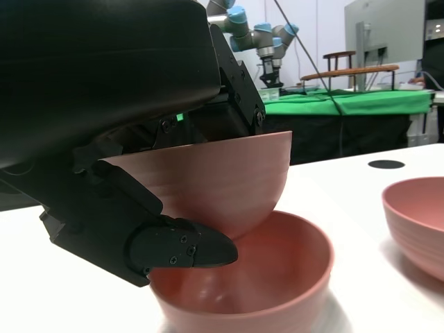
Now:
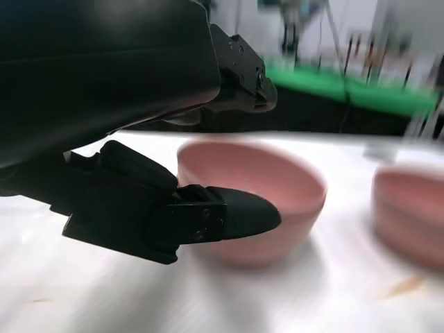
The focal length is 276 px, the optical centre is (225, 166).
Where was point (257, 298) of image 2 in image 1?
out of view
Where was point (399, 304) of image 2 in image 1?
out of view
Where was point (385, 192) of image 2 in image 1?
[400, 209]
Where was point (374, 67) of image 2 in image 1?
[358, 75]
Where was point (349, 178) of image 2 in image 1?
[360, 195]
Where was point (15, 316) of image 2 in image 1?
out of view
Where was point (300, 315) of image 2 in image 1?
out of view
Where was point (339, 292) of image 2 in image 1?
out of view
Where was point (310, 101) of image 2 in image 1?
[302, 122]
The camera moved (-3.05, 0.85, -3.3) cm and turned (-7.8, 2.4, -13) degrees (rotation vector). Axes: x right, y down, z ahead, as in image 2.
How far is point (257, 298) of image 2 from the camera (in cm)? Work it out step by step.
Match in image 1: out of view, so can't triangulate
Depth ~ 19.5 cm
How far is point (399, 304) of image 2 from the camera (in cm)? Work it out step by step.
Match in image 1: out of view, so can't triangulate
Depth ~ 20.4 cm
